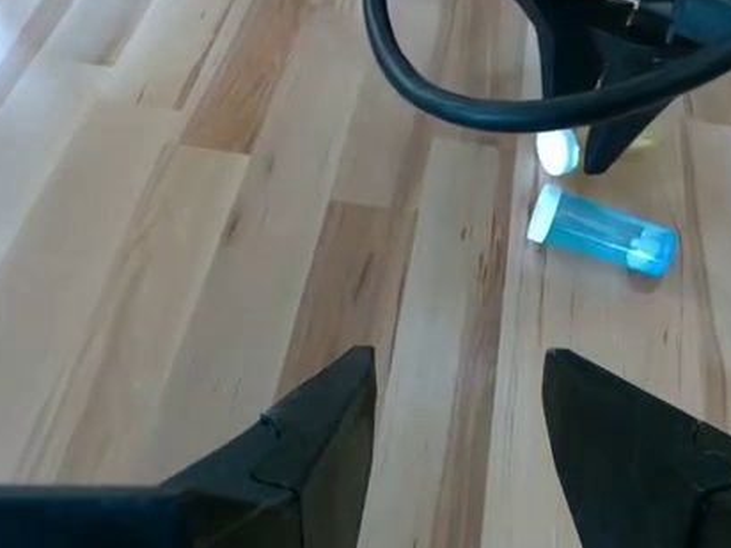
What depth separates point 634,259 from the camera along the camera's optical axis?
250mm

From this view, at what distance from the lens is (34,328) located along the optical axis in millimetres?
250

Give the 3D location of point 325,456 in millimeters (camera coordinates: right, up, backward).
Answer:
(-4, -21, -66)

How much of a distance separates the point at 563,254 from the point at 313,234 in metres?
0.12

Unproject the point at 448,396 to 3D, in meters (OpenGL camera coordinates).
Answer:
(0.034, -0.050, -0.232)

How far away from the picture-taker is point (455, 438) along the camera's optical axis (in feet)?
0.74

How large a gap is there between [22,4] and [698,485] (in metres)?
0.41

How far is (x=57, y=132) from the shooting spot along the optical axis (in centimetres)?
30.2

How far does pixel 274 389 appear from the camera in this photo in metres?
0.24

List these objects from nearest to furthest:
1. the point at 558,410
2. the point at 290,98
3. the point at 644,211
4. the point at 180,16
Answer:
the point at 558,410
the point at 644,211
the point at 290,98
the point at 180,16

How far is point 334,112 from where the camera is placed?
0.31 meters

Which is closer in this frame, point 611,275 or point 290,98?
point 611,275

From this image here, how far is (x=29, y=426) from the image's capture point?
0.756 ft

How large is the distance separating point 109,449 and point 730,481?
22.1 centimetres

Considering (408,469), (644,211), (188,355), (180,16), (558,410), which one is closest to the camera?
(558,410)

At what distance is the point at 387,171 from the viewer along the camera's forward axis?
0.943 ft

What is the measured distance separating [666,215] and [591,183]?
0.04 m

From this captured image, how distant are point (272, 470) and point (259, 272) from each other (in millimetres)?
204

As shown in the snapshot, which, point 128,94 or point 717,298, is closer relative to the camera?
point 717,298

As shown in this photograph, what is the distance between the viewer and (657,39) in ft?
0.75

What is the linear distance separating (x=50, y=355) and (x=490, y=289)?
0.19m

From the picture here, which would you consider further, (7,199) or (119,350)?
(7,199)

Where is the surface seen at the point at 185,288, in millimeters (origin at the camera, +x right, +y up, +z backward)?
(-78, -6, -258)
